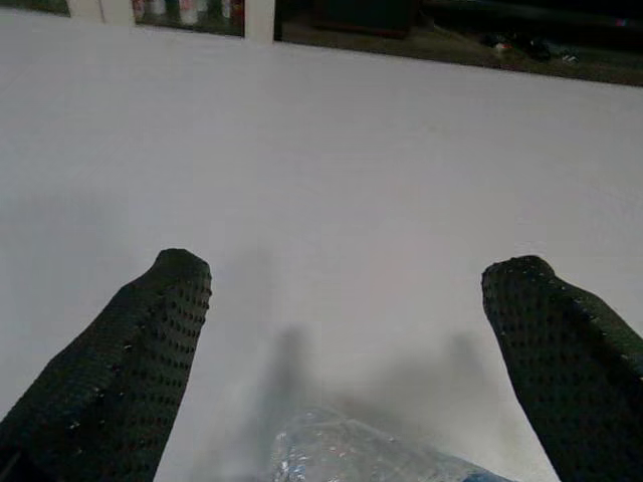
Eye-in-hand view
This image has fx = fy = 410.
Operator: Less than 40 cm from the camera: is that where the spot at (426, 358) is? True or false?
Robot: True.
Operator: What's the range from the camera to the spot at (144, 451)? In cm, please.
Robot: 6.8 cm.
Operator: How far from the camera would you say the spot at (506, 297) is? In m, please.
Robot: 0.091 m.
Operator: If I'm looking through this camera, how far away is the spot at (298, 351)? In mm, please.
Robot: 189 mm.
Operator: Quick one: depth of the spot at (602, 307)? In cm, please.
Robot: 7.3 cm.
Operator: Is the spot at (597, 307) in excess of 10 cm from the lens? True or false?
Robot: False.
